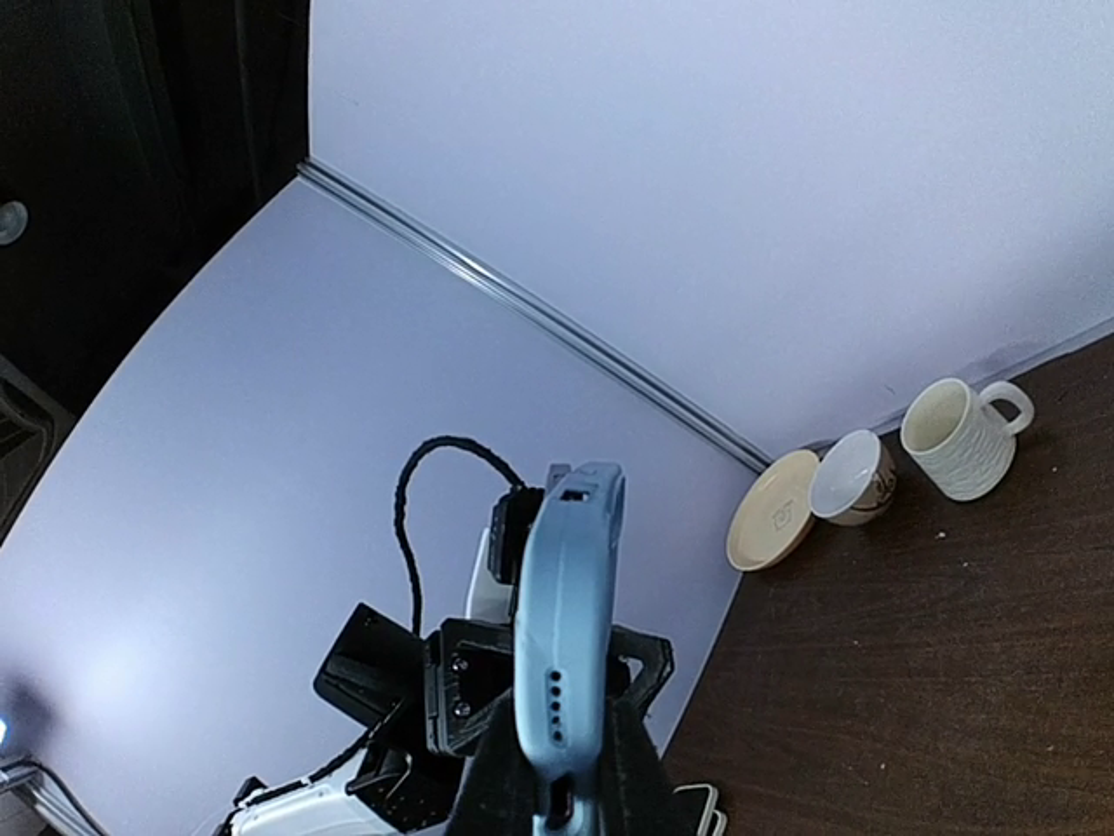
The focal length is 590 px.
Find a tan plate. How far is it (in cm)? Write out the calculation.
Pixel: (771, 523)
Endpoints: (740, 568), (816, 455)
Size in pixels = √((816 − 740)² + (568 − 455)²) = 136 px
Real size ≈ 19.3 cm
Distance = focal length × real size ÷ size in pixels = 590 × 19.3 ÷ 136 = 83.7 cm
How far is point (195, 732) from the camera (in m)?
0.572
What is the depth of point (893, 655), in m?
0.471
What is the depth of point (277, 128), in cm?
242.4
